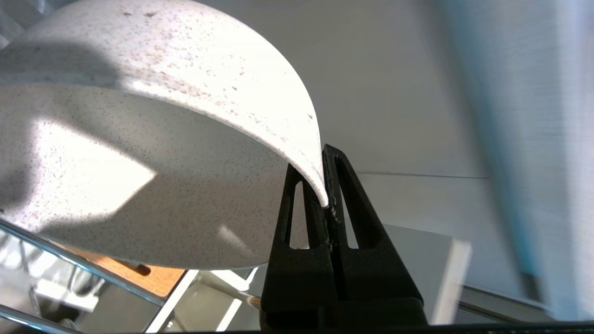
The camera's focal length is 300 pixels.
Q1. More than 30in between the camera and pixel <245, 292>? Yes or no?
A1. no

